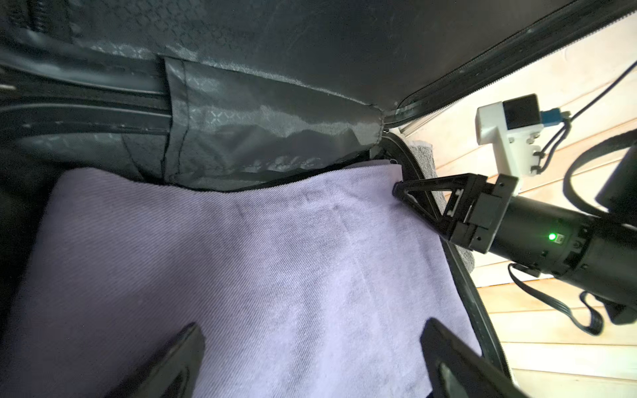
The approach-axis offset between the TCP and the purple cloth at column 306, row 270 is 8 centimetres.
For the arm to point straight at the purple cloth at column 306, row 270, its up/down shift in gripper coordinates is 4 centimetres down.
